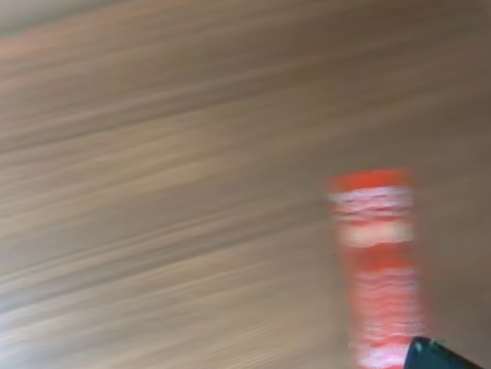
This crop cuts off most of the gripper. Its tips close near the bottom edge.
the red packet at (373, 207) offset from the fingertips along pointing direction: 223 millimeters
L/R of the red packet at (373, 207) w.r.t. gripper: right
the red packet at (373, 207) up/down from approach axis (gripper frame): down 73 millimeters
